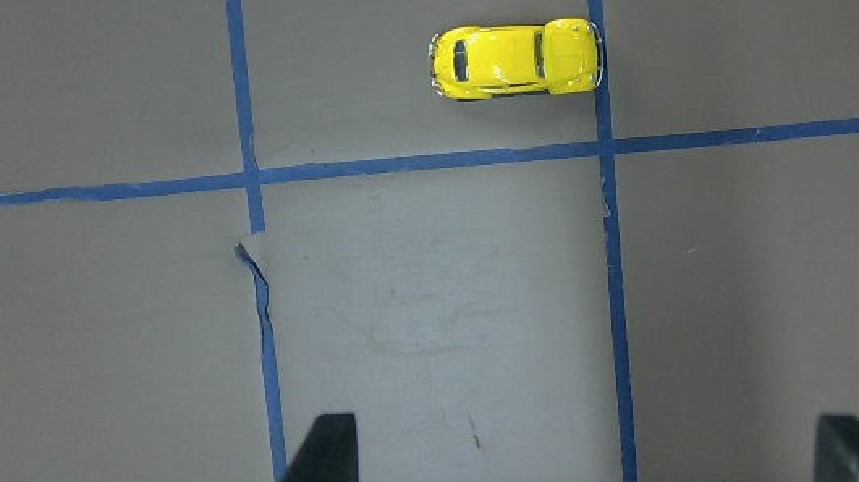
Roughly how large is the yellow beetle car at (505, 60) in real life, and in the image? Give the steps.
Physical span ~ 10.8 cm
Edges: (431, 67), (602, 53)
Span in pixels = sqrt((602 - 431)**2 + (67 - 53)**2) = 172 px
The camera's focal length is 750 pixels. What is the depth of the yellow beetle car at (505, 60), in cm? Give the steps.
Depth = focal length * physical span / span in pixels = 750 * 10.8 / 172 = 47.1 cm
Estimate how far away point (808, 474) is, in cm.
51.0
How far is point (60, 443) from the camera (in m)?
0.52
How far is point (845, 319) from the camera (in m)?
0.50
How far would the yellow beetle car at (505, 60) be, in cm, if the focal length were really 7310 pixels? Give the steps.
Depth = focal length * physical span / span in pixels = 7310 * 10.8 / 172 = 459.0 cm
